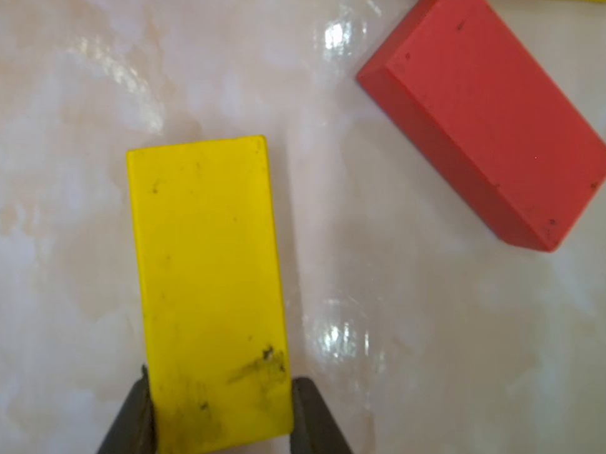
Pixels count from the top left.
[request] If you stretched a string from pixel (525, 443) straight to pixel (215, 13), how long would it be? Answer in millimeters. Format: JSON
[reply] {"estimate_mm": 142}
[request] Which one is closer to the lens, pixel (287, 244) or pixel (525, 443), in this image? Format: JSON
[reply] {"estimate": "pixel (287, 244)"}
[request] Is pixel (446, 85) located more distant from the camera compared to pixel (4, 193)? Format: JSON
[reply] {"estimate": true}
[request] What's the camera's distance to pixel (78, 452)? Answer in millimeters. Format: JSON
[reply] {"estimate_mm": 98}
